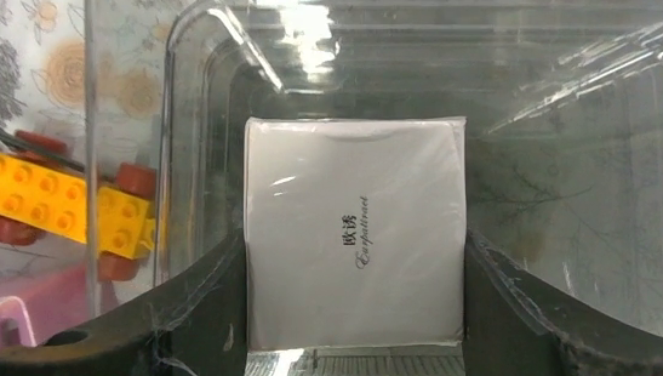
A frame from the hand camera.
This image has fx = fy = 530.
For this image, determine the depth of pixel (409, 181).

Approx. 0.128 m.

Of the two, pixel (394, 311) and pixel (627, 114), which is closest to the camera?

Pixel (394, 311).

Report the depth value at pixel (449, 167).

Approx. 0.127 m.

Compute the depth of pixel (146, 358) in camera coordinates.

Approx. 0.070 m.

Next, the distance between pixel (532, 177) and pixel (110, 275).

Approx. 0.248 m.

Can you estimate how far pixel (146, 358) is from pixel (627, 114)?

Approx. 0.318 m.

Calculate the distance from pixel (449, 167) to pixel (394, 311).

Approx. 0.037 m.

